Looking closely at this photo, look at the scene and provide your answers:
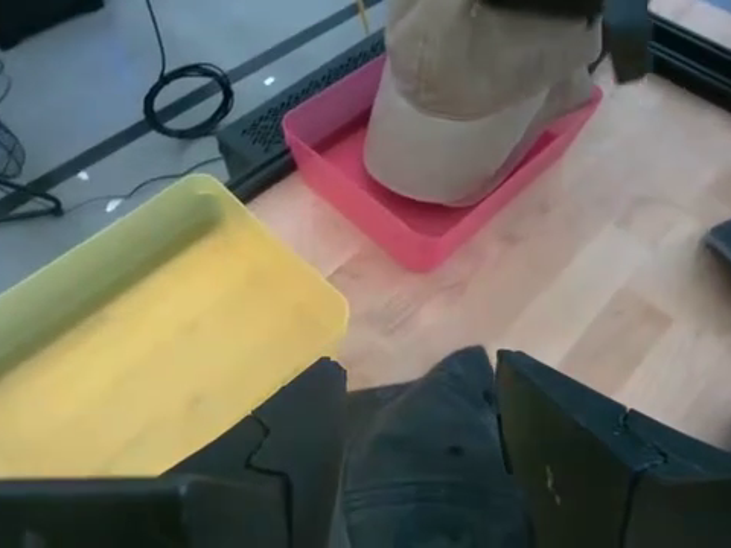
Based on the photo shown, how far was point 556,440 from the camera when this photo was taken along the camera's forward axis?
0.252ft

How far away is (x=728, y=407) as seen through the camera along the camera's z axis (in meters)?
0.377

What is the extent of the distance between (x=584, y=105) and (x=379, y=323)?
28.1 cm

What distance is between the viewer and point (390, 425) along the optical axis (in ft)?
1.042

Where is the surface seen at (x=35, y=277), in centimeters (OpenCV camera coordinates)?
(-23.6, 0.3, 35.2)

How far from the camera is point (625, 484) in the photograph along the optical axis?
0.196 ft

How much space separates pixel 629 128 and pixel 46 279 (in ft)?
1.875

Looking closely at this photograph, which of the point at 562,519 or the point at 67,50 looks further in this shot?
the point at 67,50

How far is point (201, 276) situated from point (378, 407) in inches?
7.72

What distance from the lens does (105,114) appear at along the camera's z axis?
1734 millimetres

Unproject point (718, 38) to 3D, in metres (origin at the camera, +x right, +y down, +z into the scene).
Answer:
(0.430, -0.287, 0.593)

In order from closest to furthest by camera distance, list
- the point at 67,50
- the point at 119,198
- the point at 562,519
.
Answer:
the point at 562,519 → the point at 119,198 → the point at 67,50

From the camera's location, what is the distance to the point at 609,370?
392 mm

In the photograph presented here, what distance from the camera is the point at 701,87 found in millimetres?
555

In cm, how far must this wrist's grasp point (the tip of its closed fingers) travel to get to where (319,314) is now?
28.8

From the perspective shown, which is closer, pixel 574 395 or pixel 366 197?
pixel 574 395

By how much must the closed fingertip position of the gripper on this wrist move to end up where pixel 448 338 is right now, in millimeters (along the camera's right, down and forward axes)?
(57, 33, 296)

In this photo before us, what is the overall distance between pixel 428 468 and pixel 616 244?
0.283 m

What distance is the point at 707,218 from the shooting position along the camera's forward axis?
0.470m

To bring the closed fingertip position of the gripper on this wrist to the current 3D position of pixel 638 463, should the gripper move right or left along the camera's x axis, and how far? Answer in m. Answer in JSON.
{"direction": "right", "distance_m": 0.022}

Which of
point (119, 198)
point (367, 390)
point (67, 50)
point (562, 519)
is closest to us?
point (562, 519)

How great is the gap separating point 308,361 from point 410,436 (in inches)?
3.58

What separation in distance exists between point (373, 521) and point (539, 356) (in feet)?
0.627

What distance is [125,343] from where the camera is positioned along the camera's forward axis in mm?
397

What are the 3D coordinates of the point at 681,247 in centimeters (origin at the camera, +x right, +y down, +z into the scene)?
(29.5, -2.5, 45.3)

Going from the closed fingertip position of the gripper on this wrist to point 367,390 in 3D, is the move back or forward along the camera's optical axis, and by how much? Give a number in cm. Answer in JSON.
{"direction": "forward", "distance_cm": 27.0}

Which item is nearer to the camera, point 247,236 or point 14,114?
point 247,236
